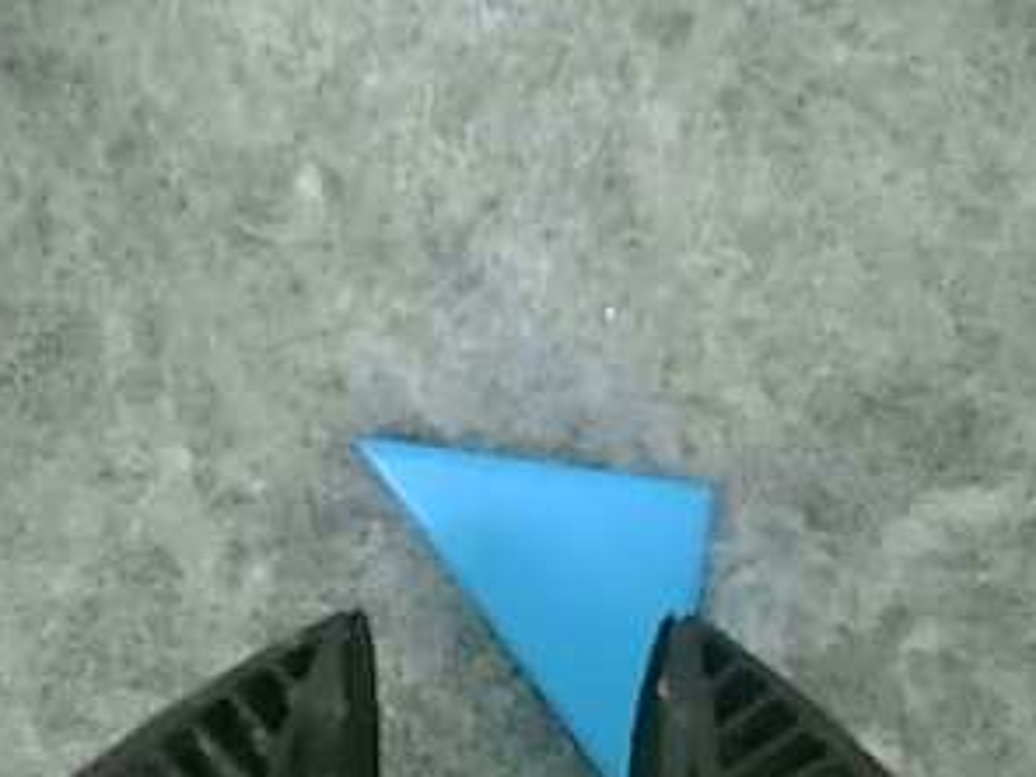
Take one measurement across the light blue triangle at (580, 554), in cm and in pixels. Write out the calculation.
True span ≈ 2.2 cm
Edge pixels: (491, 621), (679, 481)
Span in the image = sqrt((679 - 491)^2 + (621 - 481)^2) = 234 px
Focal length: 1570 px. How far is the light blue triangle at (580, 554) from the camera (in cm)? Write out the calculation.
Depth = focal length * true span / span in the image = 1570 * 2.2 / 234 = 14.8 cm
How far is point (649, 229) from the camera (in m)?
0.16
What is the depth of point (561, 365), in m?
0.16
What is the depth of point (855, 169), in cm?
16.5
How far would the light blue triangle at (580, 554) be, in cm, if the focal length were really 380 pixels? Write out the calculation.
Depth = focal length * true span / span in the image = 380 * 2.2 / 234 = 3.6 cm
